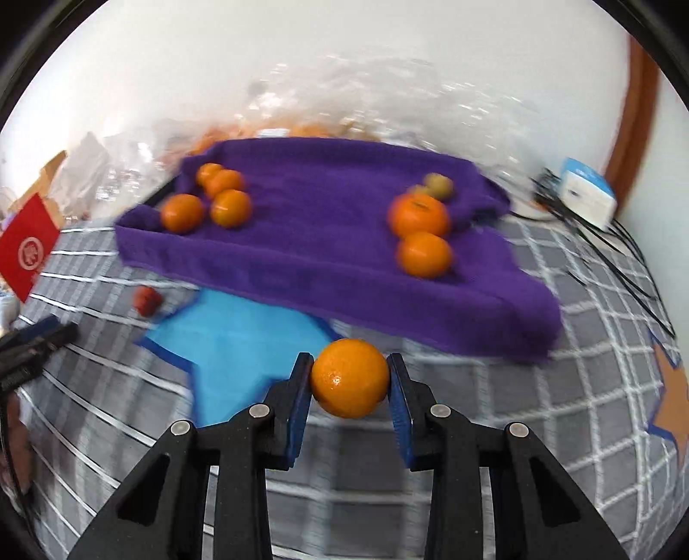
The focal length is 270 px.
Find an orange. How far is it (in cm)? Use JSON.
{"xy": [350, 374], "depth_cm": 9.7}
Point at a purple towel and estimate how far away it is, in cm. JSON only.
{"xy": [317, 246], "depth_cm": 19.7}
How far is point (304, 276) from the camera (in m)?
0.14
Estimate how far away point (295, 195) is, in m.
0.24
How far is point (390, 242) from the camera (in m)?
0.20
